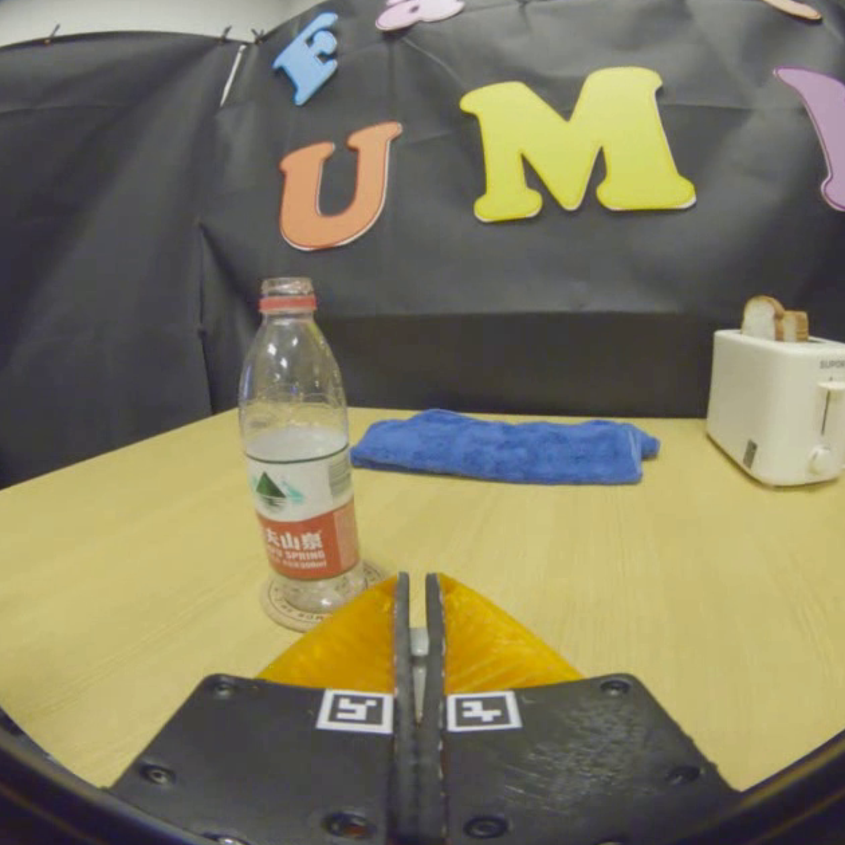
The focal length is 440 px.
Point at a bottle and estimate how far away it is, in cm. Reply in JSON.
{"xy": [290, 378], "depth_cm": 21.5}
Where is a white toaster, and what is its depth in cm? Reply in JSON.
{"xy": [785, 385], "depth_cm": 30.5}
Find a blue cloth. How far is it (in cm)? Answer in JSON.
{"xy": [541, 452], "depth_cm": 49.9}
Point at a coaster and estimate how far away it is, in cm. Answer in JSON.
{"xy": [295, 620], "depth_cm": 24.3}
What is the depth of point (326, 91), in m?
0.72
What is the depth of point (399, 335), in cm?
78.1
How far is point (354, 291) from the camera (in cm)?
80.8
